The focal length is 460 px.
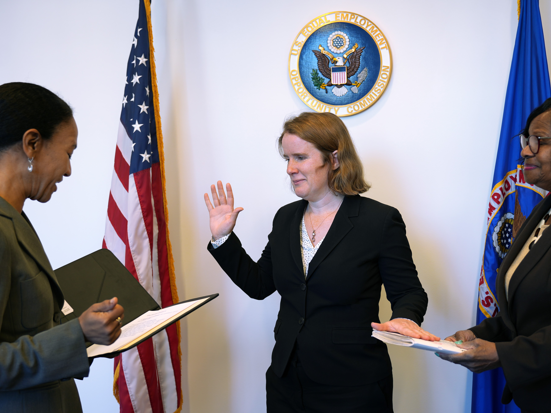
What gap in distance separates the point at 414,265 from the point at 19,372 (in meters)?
1.36

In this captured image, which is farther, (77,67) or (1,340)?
(77,67)

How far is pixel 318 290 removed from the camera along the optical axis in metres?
1.78

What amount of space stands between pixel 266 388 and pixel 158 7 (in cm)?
224

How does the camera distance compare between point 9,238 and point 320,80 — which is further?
point 320,80

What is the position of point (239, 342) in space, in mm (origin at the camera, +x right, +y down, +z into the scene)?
(-215, 827, 2773)

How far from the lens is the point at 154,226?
2.55 meters

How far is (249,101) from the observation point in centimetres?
271

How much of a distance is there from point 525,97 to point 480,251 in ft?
2.71

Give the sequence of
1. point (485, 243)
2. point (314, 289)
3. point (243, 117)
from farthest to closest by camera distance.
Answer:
point (243, 117)
point (485, 243)
point (314, 289)

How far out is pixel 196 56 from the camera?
2759mm

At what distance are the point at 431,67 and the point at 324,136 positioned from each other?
96 cm

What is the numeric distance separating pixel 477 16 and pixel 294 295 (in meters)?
1.79

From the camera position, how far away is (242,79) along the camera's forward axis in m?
2.71

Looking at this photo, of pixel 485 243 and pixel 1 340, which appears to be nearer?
pixel 1 340

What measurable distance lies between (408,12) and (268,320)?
1.94 meters

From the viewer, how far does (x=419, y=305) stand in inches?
67.5

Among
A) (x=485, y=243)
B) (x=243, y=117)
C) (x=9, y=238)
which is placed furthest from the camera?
(x=243, y=117)

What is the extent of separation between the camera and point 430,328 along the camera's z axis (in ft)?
8.23

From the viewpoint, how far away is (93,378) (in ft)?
9.46

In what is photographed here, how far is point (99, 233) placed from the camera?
2885 mm

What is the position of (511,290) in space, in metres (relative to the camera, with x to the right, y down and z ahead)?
(0.79, 0.28, 1.49)

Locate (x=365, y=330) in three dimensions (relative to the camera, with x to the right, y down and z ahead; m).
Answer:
(0.35, 0.48, 1.75)
